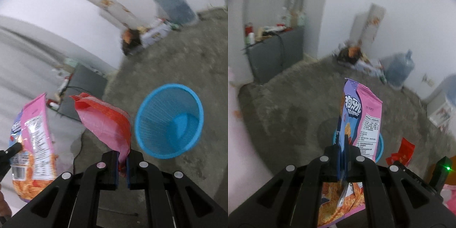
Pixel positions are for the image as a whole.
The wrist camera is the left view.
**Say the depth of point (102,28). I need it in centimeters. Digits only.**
105.0

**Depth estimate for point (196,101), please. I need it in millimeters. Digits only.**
241

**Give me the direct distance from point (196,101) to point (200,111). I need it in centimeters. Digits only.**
3.1

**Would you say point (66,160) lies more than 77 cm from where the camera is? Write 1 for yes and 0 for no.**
1

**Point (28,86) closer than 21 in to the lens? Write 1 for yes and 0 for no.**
0

